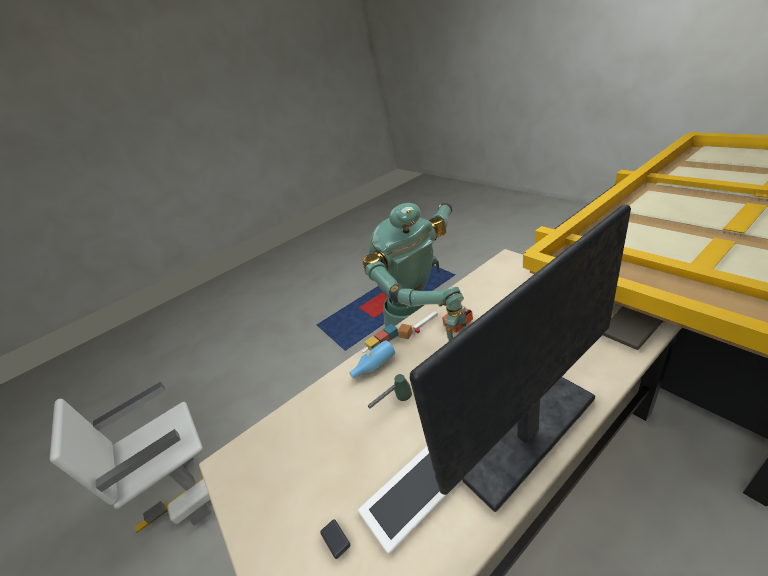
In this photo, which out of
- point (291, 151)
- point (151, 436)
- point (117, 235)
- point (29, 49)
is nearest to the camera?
point (151, 436)

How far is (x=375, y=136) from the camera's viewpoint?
601.6 centimetres

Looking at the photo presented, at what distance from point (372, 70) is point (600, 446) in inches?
225.97

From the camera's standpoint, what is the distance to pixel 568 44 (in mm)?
3443

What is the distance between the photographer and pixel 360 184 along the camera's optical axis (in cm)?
616.4

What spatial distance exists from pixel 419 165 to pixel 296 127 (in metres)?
2.008

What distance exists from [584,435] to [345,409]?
3.004ft

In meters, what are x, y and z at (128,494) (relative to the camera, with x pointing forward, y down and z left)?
(1.781, 1.006, 1.244)

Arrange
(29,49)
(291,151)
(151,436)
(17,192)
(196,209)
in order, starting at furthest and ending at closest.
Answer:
(291,151), (196,209), (17,192), (29,49), (151,436)

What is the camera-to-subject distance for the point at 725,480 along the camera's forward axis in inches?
67.39

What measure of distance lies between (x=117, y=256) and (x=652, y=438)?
542.7 centimetres

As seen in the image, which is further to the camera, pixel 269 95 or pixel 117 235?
pixel 269 95

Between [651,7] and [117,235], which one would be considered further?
[117,235]

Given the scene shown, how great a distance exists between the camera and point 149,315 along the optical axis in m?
4.145

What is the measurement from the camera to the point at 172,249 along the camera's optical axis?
4.787m

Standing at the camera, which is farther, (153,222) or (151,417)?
(153,222)

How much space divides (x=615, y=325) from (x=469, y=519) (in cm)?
103.7

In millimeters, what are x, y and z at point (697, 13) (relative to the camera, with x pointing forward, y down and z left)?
(2691, -2020, -2307)

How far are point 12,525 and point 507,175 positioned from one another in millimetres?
5502

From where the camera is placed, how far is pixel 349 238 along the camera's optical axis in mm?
4643

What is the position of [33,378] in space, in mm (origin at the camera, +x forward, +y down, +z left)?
(3622, 896, 3471)

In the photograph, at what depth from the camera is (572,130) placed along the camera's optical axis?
3806 mm

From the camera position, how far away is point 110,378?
11.005 ft
